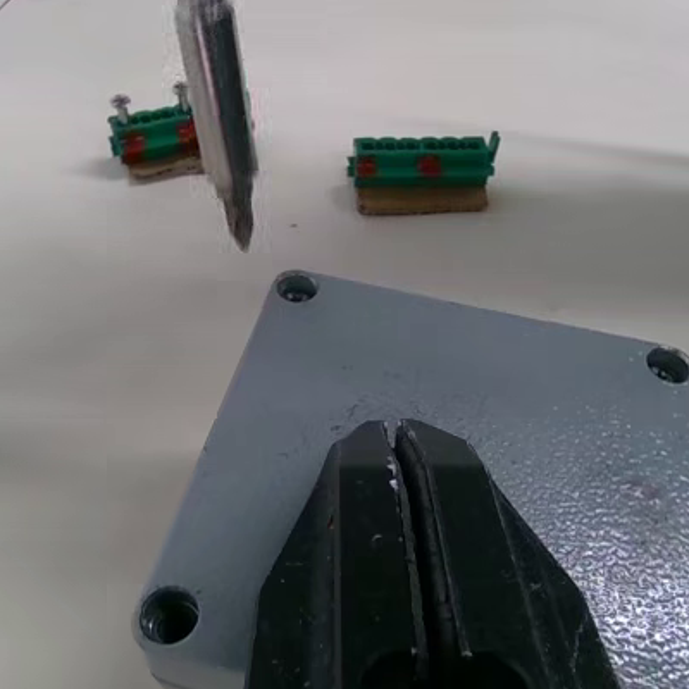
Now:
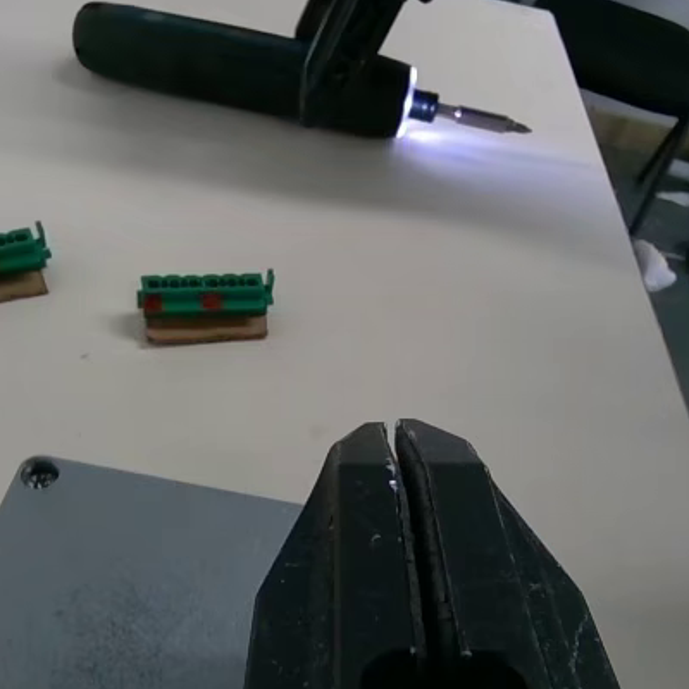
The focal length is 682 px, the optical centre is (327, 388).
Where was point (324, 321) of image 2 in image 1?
[549, 195]
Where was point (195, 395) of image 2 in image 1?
[414, 266]
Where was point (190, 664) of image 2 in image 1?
hidden
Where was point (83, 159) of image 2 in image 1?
[277, 40]
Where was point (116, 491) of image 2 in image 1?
[383, 309]
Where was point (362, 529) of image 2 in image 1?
on the gripper
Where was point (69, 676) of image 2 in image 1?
hidden
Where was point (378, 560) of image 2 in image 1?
on the gripper
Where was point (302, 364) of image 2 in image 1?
[528, 238]
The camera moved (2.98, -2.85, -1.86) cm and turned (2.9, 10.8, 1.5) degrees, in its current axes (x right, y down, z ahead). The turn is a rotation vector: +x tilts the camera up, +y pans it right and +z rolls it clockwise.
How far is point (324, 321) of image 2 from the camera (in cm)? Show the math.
In image 1: (549, 195)
Lens distortion: small
Corrected for the turn = (549, 195) rotated by (-2.9, -10.8, -1.5) degrees = (407, 235)
Parallax in y = 235 − 321 = -86 px
Pixels from centre = 235 − 388 = -153 px
Depth = (focal length × move down − pixels from centre × move ahead) ÷ parallax = (682 × (-2.85) − (-153) × (-1.86)) ÷ (-86) = (-1943.7 − 284.58) ÷ (-86) = -2228.28 ÷ (-86) = 25.9 cm
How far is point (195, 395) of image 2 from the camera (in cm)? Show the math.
In image 1: (414, 266)
Lens distortion: small
Corrected for the turn = (414, 266) rotated by (-2.9, -10.8, -1.5) degrees = (282, 301)
Parallax in y = 301 − 395 = -94 px
Pixels from centre = 301 − 388 = -87 px
Depth = (focal length × move down − pixels from centre × move ahead) ÷ parallax = (682 × (-2.85) − (-87) × (-1.86)) ÷ (-94) = (-1943.7 − 161.82) ÷ (-94) = -2105.52 ÷ (-94) = 22.4 cm
